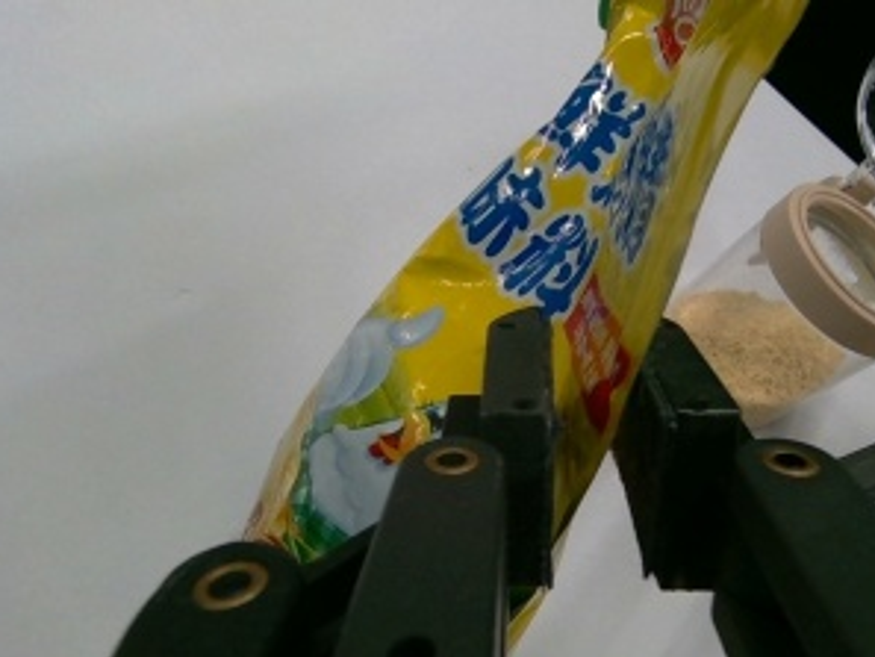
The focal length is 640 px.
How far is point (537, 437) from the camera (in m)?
0.079
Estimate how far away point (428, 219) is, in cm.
29.5
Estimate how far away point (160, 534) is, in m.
0.183
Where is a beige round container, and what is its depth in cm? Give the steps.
Pixel: (808, 301)
Opposite edges: (752, 234), (852, 373)
Size in the image = √((852 − 752)² + (373 − 234)²) = 171 px
True size ≈ 7.1 cm
Depth = focal length × true size / size in the image = 640 × 7.1 / 171 = 26.6 cm
